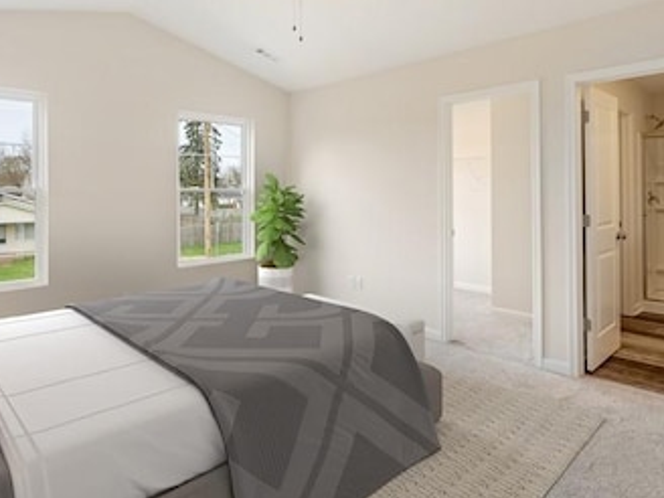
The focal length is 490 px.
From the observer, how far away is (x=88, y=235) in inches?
163

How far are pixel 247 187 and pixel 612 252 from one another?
3.50 m

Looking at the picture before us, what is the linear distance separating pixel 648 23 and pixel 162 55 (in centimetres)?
384

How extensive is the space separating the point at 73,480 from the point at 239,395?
1.91 ft

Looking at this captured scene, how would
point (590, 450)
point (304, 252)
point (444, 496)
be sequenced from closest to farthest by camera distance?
point (444, 496), point (590, 450), point (304, 252)

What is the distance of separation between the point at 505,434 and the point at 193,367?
5.73ft

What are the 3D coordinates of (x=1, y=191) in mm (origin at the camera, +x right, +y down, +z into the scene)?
(-2578, -473, 3774)

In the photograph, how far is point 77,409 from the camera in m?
1.74

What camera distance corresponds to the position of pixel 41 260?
3969 mm

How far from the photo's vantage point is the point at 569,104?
3.39 metres

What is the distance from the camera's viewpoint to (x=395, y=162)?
15.0 feet

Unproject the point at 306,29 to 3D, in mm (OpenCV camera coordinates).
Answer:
(-216, -1865, 3951)

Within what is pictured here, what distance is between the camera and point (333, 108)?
505cm

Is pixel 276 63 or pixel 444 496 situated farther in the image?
pixel 276 63

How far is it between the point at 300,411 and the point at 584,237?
2574 millimetres

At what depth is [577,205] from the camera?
3497 mm

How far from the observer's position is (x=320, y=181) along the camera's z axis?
5.30 m

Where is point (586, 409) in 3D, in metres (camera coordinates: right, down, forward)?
(1.51, 0.93, 3.12)

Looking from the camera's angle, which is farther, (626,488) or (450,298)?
(450,298)

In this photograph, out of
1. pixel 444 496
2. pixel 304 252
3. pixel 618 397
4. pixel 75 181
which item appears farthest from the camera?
pixel 304 252

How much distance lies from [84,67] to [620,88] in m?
4.94

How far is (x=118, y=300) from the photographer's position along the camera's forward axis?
10.2 ft

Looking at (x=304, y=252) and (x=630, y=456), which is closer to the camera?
(x=630, y=456)
